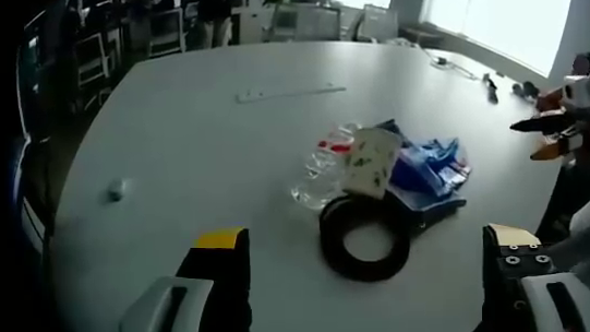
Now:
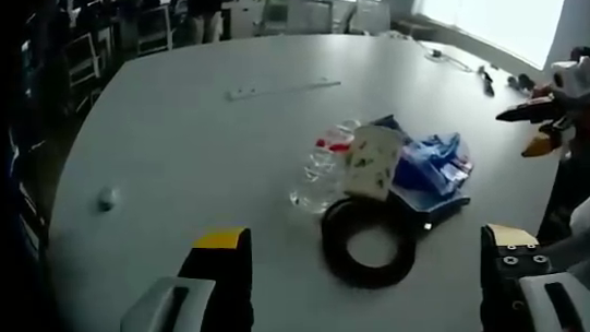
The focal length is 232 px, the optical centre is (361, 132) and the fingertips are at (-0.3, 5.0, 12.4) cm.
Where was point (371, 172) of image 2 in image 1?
[369, 171]
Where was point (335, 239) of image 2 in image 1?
[332, 235]
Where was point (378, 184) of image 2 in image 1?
[375, 182]
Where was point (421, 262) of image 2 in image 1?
[415, 259]
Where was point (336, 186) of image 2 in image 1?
[335, 184]
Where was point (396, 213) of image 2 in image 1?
[392, 211]
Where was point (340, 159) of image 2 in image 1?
[340, 159]
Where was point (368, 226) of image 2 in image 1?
[365, 223]
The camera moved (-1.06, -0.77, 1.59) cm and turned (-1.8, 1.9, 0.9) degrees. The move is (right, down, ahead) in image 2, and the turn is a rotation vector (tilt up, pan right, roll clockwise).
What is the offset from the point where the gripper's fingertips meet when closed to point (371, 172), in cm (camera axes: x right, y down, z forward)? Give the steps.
Match in image 1: (369, 171)
Lens distortion: small
Without the rotation = (369, 171) rotated by (1.8, -1.9, -0.9) degrees = (362, 163)
Shift in x = 362 − 371 = -9 px, too small to triangulate
Depth by eye ≈ 25.8 cm
Right of the camera = (x − centre x) × depth ÷ focal length = (371 − 361) × 25.8 ÷ 232 = 1.1 cm
Down from the camera = (y − centre y) × depth ÷ focal length = (172 − 132) × 25.8 ÷ 232 = 4.4 cm
Offset = (right, down, depth) − fingertips = (1.1, 4.4, 25.8) − (-0.3, 5.0, 12.4) = (1.4, -0.6, 13.4) cm
If I closed now, would that point be between the fingertips? no
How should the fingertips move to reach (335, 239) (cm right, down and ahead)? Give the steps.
Match in image 1: (332, 235)
Lens distortion: too large to triangulate
Depth by eye ≈ 23.1 cm
Right of the camera ≈ -2.8 cm
Down from the camera ≈ 11.5 cm
Offset = (right, down, depth) − fingertips = (-2.8, 11.5, 23.1) − (-0.3, 5.0, 12.4) = (-2.5, 6.5, 10.7) cm
If I closed now, would that point be between the fingertips? no
